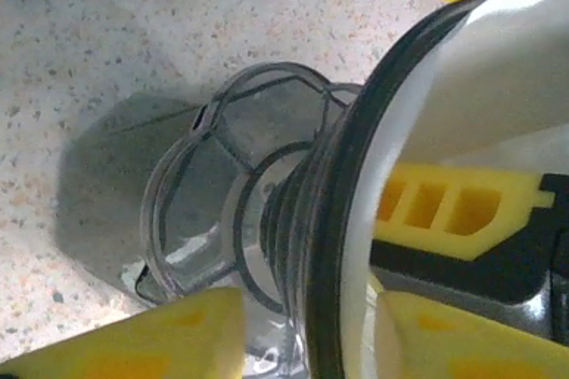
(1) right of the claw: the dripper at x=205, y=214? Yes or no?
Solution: No.
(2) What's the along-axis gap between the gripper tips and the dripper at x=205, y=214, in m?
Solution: 0.053m.
